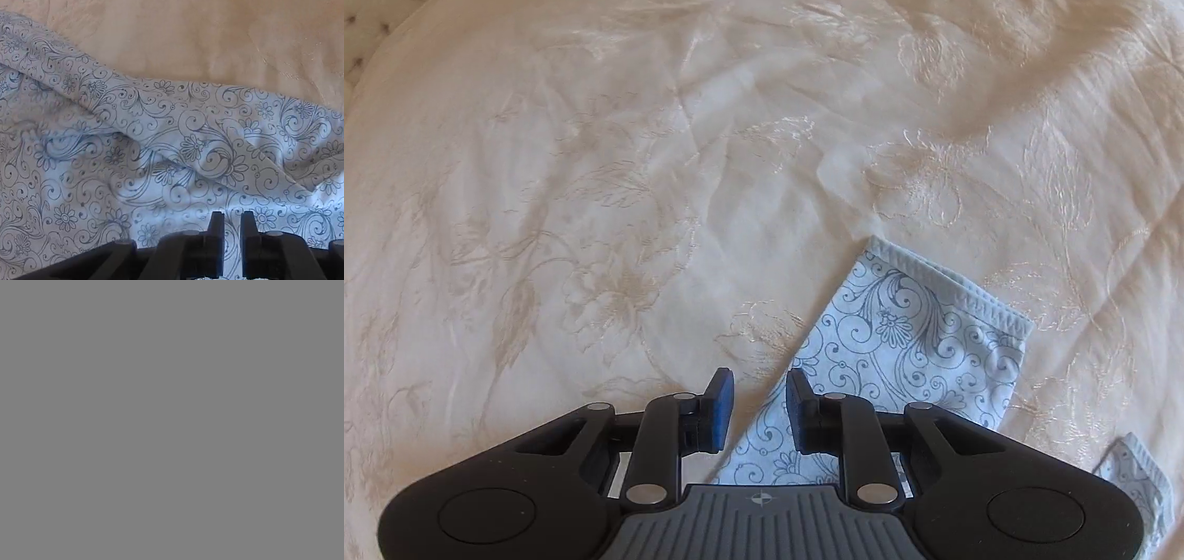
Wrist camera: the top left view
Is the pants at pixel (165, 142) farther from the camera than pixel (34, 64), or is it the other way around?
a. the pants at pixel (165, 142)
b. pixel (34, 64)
b.
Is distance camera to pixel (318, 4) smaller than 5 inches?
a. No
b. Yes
a.
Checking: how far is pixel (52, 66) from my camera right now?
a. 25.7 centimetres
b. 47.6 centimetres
a.
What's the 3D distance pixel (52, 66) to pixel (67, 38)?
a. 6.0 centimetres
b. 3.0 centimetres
b.
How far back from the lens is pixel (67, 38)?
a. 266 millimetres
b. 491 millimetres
a.
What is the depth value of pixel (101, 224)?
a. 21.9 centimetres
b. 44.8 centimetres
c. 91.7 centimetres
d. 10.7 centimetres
a.
